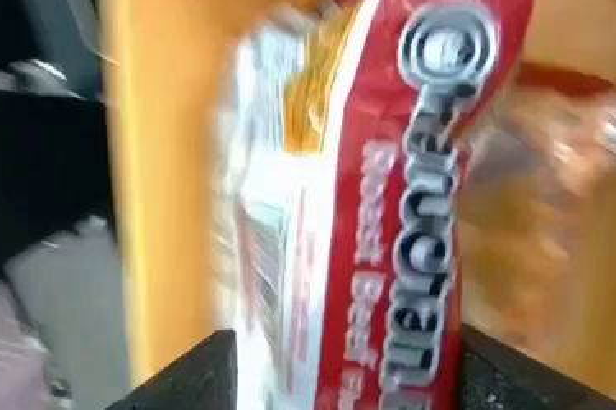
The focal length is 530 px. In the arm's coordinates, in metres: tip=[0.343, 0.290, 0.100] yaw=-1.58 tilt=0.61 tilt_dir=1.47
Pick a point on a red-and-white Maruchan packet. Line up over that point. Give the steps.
Red-and-white Maruchan packet: pixel (365, 248)
Going straight down, the gripper lands at: (343, 354)
Error right in the picture ≈ 0.009 m
Error up in the picture ≈ 0.026 m
Picture right, in the arm's axes = (cos(yaw), sin(yaw)) = (cos(-1.58), sin(-1.58)) = (-0.009, -1.000)
Picture up, in the arm's axes = (-sin(yaw), cos(yaw)) = (1.000, -0.009)
Move = error right · picture right + error up · picture up = 0.009 · (-0.009, -1.000) + 0.026 · (1.000, -0.009) = (0.026, -0.009) m
New position = tip + move = (0.343, 0.290) + (0.026, -0.009) = (0.369, 0.281) m
Distance to move = √(0.026² + (-0.009)²) = 0.028 m
Lined up before the move (within 0.02 m)? 0.028 ≥ 0.02, so no
